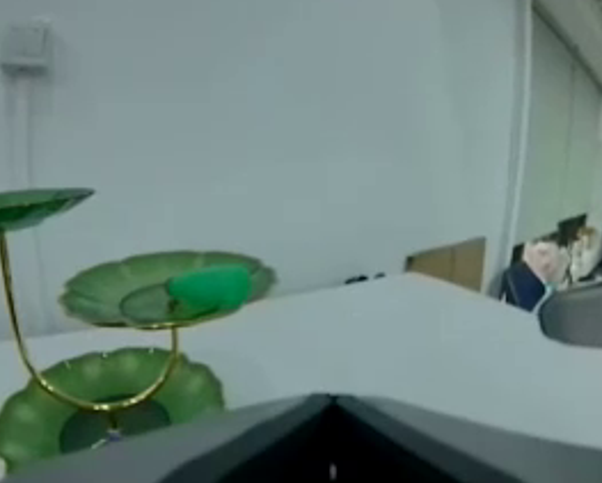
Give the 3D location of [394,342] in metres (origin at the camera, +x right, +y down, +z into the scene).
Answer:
(0.158, 0.172, 0.563)

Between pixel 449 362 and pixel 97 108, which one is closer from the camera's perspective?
pixel 449 362

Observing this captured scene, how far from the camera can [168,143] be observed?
67.3cm

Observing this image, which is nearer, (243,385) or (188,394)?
(188,394)

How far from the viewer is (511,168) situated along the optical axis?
1.629m

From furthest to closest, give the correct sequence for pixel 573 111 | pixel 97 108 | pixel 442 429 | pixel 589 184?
1. pixel 589 184
2. pixel 573 111
3. pixel 97 108
4. pixel 442 429

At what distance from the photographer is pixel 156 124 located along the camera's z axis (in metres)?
0.651

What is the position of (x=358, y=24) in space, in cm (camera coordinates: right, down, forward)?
(16.0, -62.4, 87.8)

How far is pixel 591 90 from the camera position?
10.423 feet

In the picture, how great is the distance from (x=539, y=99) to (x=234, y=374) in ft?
9.755

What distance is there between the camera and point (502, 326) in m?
0.593

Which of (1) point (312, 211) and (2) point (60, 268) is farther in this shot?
(1) point (312, 211)

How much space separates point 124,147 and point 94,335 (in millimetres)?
355

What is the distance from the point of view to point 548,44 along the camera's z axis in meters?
2.267

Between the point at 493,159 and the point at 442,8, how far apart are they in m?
0.749

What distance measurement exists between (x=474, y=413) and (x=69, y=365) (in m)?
0.516

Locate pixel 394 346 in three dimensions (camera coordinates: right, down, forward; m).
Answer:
(0.153, 0.175, 0.546)

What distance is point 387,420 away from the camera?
0.296 feet

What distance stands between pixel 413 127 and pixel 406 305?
0.675 m

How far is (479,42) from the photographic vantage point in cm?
126.1

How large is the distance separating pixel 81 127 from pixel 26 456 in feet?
1.788

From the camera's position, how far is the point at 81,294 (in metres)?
0.291

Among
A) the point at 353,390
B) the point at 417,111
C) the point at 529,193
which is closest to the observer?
the point at 353,390
